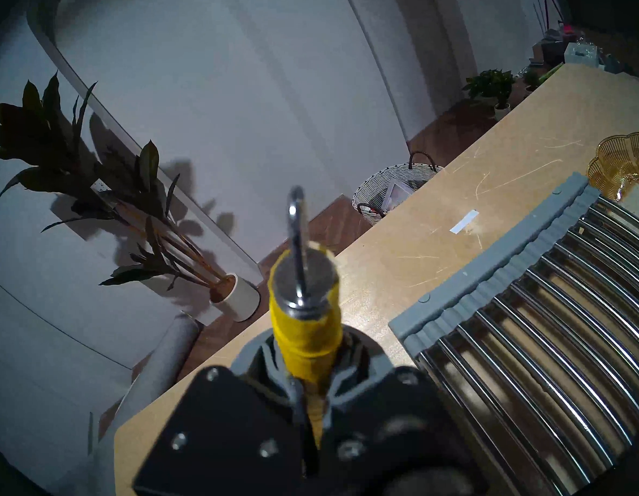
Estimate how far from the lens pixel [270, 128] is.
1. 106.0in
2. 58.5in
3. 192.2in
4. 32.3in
2
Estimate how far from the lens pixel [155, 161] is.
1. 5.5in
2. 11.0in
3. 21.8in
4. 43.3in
4
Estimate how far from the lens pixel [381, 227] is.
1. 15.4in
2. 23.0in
1
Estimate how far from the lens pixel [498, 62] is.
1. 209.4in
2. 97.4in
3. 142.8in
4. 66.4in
4
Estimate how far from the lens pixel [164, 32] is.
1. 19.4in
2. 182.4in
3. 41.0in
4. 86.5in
3
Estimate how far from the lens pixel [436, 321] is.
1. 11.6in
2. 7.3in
2
